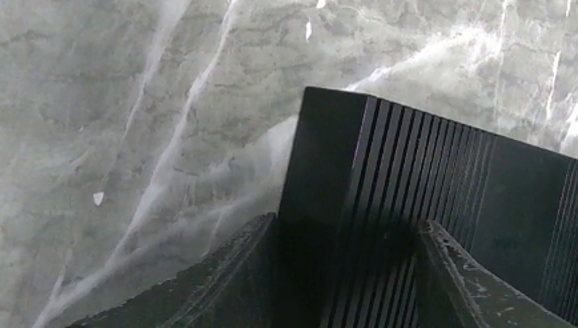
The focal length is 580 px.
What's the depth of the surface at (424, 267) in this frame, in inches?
The surface at (424, 267) is at a depth of 5.0 in.
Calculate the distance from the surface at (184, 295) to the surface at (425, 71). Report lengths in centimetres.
The actual distance between the surface at (184, 295) and the surface at (425, 71) is close to 11.4 cm.
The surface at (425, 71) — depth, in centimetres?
The surface at (425, 71) is at a depth of 17.7 cm.
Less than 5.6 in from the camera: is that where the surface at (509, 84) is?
Nope.
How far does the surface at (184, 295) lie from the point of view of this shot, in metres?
Relative to the camera, the surface at (184, 295) sits at a depth of 0.094 m.
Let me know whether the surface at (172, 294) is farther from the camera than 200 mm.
Nope.
